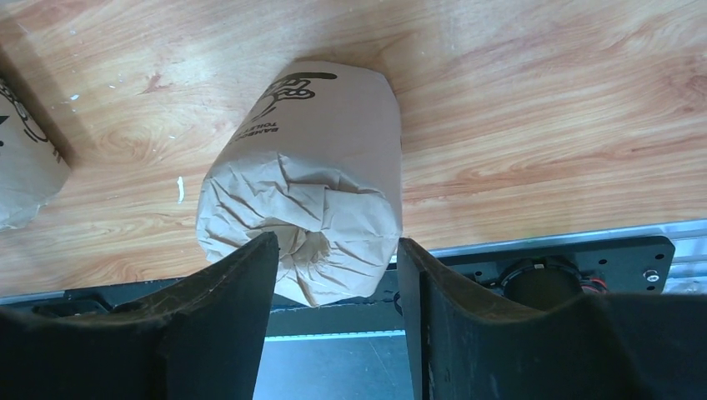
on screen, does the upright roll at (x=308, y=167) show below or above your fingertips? above
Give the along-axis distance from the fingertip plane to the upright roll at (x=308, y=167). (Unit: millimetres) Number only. 24
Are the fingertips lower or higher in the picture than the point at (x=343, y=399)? higher
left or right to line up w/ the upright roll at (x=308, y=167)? left
